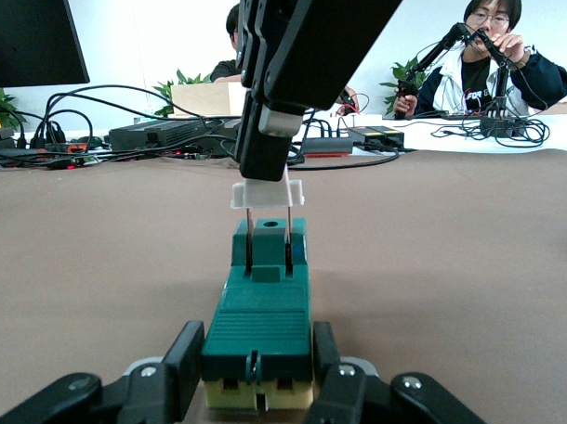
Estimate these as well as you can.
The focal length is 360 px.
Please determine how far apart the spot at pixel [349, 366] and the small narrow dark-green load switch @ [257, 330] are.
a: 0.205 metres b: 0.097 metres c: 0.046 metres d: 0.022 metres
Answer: c
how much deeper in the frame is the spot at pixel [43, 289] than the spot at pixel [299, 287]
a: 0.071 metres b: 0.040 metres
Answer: a
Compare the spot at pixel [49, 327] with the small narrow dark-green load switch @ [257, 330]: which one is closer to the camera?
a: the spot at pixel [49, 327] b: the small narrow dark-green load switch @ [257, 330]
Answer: b
